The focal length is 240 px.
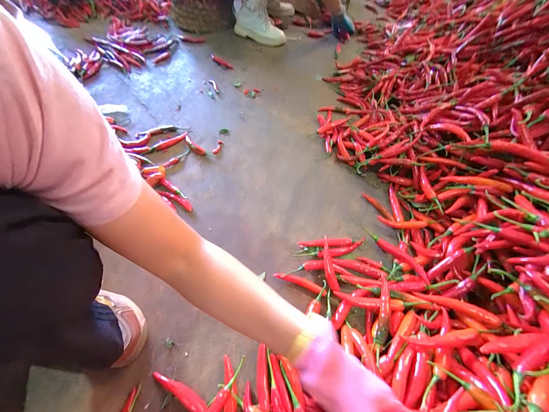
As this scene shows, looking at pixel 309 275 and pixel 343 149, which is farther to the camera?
pixel 343 149

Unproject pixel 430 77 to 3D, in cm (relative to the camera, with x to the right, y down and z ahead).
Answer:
(55.3, -45.6, 83.8)

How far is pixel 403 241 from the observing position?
1.832ft

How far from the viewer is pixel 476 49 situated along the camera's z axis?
0.797 m

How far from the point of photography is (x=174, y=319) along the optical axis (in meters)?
0.442

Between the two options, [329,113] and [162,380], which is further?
[329,113]

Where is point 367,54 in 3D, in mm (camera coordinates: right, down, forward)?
(433, -707, 1103)

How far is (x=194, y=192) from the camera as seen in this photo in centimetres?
62.4

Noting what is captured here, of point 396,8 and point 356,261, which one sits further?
point 396,8

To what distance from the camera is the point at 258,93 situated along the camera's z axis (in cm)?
89.3

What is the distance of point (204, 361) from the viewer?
0.416m

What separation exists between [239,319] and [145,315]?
10.97 inches

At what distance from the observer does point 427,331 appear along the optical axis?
400mm

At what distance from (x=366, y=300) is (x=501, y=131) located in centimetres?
48.1

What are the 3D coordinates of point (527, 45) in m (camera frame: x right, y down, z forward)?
(0.752, -0.477, 0.703)

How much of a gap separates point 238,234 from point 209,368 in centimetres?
26.7

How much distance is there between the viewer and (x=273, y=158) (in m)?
0.697

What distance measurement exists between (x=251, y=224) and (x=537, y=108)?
66.0cm

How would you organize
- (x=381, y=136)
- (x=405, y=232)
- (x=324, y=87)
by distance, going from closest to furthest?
1. (x=405, y=232)
2. (x=381, y=136)
3. (x=324, y=87)

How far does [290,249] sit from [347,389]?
0.322 m

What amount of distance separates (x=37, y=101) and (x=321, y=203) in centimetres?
55.4

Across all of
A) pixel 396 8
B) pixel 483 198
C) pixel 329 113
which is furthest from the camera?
pixel 396 8

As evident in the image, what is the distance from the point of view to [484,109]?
1.918ft
